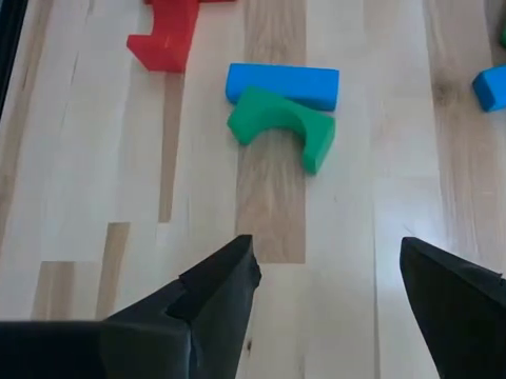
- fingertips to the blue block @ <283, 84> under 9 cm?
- No.
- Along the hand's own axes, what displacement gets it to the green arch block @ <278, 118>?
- 2.5 cm left / 2.1 cm up / 12.9 cm forward.
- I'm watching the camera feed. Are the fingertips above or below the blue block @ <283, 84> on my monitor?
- Below.
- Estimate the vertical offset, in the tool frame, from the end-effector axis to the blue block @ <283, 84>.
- 4.2 cm up.
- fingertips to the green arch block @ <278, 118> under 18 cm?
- Yes.
